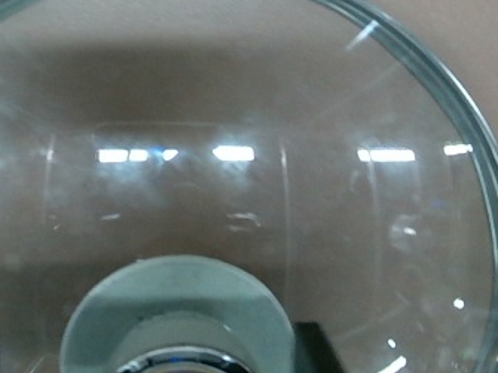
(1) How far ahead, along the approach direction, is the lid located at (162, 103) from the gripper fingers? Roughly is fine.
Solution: 3 cm
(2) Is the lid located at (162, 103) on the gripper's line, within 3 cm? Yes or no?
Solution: no
